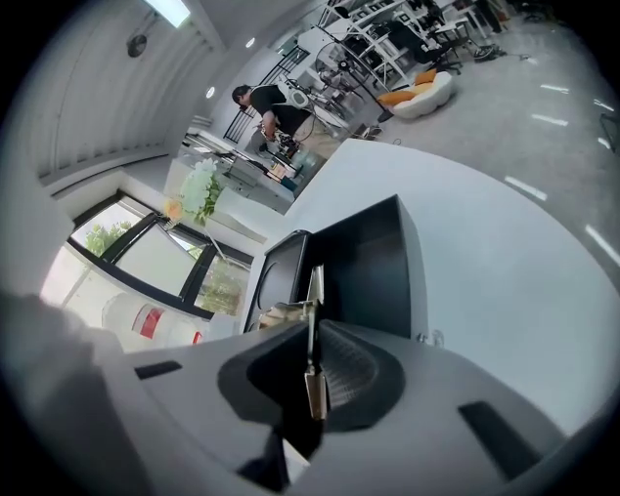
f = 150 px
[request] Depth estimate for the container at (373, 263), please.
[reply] 163 mm
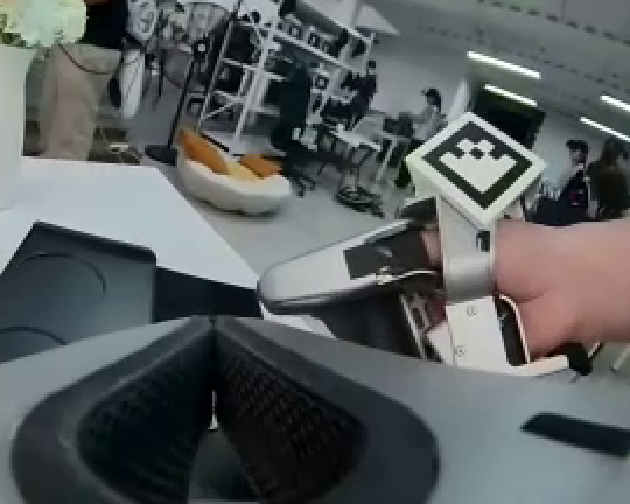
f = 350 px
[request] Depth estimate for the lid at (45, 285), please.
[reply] 250 mm
